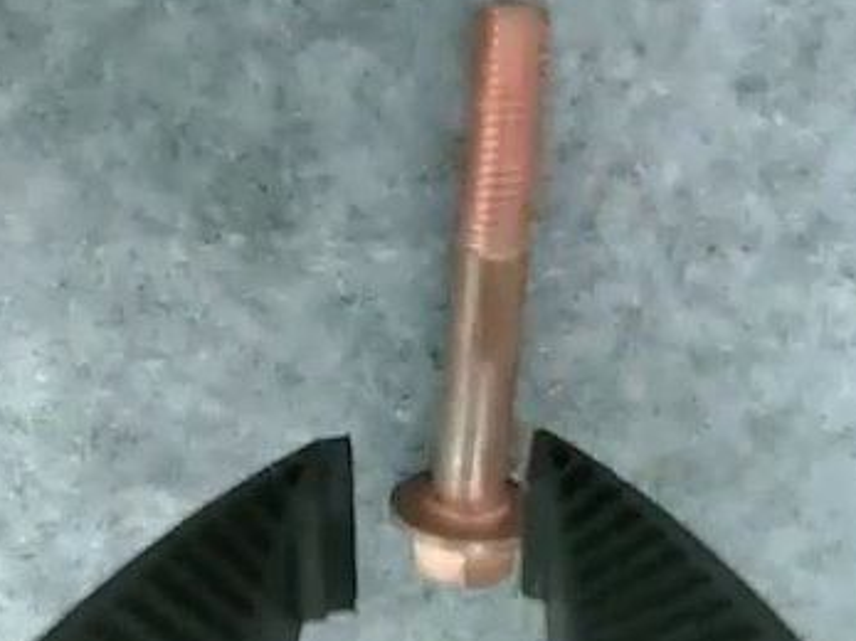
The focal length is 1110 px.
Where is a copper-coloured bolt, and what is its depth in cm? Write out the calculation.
Location: (477, 257)
Edge pixels: (453, 580), (486, 4)
Size in pixels = sqrt((486 - 453)^2 + (580 - 4)^2) = 577 px
True size: about 7.5 cm
Depth = focal length * true size / size in pixels = 1110 * 7.5 / 577 = 14.4 cm
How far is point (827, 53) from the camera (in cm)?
13.8
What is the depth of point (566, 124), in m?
0.142
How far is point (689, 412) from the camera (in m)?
0.157
